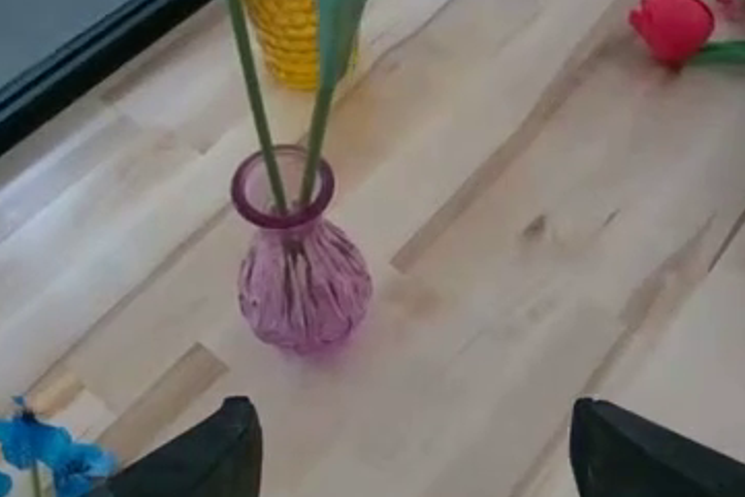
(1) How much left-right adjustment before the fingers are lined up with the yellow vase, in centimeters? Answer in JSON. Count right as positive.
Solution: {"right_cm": -4.8}
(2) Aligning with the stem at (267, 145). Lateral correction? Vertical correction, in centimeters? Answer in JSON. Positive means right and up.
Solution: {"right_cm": -4.3, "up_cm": 2.9}
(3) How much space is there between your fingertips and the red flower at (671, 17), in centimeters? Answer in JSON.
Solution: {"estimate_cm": 38.1}
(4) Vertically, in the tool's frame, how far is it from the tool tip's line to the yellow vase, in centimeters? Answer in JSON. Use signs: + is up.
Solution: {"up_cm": 8.4}
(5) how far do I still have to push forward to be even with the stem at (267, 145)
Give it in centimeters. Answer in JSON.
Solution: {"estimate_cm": 14.8}
